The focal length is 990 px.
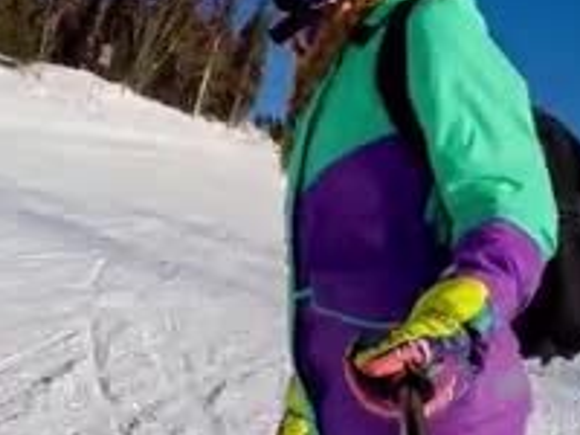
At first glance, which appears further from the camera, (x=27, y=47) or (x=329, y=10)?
(x=27, y=47)

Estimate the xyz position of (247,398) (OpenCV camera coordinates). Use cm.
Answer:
(-23, 103, 572)

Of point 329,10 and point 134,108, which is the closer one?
point 329,10

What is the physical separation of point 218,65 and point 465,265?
64898 mm

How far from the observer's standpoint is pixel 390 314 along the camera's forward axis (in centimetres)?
178

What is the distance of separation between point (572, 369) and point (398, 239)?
732cm

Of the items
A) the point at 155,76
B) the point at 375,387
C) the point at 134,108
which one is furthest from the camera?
the point at 155,76

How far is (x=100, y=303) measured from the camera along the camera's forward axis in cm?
724

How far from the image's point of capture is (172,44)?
213 ft

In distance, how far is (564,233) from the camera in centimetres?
182

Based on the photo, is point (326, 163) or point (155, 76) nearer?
point (326, 163)

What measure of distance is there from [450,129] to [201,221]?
11.3 metres

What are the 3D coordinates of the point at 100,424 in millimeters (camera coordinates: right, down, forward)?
(-878, 971, 4802)

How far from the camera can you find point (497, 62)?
1767 mm

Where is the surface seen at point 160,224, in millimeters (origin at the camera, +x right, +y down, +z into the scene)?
(-1469, 79, 11757)

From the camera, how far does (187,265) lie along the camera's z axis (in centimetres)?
954

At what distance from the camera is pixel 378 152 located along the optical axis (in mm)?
1806

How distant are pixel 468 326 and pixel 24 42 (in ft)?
177

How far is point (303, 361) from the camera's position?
6.61 ft

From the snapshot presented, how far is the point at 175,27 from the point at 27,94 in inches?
1553

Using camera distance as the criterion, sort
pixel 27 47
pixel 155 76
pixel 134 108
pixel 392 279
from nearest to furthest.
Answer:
pixel 392 279 < pixel 134 108 < pixel 27 47 < pixel 155 76

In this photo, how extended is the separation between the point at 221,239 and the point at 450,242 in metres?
10.1

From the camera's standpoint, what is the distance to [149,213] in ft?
41.0
